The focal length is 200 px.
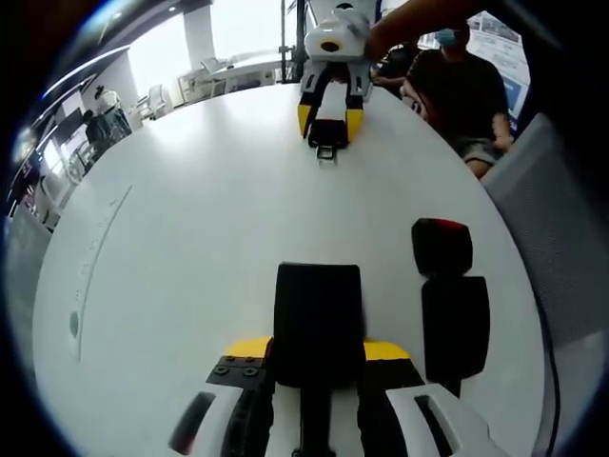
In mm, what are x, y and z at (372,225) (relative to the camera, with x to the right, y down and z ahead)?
(53, -15, 172)

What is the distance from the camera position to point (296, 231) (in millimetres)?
169

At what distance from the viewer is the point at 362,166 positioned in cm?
21.9

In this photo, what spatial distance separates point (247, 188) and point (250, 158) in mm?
61

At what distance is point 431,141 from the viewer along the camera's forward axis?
0.275 metres

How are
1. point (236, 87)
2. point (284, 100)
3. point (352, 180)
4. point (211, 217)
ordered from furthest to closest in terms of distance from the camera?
point (236, 87) → point (284, 100) → point (352, 180) → point (211, 217)

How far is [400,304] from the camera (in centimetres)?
13.4

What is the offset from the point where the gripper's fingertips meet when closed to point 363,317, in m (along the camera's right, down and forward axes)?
(0.032, -0.006, 0.015)

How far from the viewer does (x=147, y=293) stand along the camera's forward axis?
0.135 m

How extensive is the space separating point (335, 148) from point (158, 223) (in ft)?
0.760

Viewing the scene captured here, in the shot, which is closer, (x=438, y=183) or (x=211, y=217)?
(x=211, y=217)

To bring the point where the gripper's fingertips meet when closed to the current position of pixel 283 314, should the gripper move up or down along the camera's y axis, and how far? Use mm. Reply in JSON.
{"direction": "up", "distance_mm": 20}

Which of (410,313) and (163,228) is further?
(163,228)

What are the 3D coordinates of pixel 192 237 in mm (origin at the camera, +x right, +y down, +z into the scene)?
(-114, -5, 167)

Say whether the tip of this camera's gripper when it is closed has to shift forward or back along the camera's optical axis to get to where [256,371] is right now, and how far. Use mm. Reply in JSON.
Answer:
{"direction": "back", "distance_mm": 45}

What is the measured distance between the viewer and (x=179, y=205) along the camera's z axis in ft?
0.630

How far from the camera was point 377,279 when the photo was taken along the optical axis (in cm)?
14.5

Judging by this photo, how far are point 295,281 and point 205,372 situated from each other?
0.098m

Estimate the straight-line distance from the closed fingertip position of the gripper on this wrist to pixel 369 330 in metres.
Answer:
0.037

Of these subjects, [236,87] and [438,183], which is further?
[236,87]

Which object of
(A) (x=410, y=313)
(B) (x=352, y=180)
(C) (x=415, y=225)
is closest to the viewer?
(A) (x=410, y=313)

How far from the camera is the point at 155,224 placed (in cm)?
17.8

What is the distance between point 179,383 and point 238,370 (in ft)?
0.291

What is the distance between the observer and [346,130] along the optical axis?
231mm

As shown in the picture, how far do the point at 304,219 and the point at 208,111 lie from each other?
0.446 metres

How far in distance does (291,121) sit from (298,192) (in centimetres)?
18.5

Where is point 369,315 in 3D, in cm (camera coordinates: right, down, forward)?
(4.0, 5.1, 13.1)
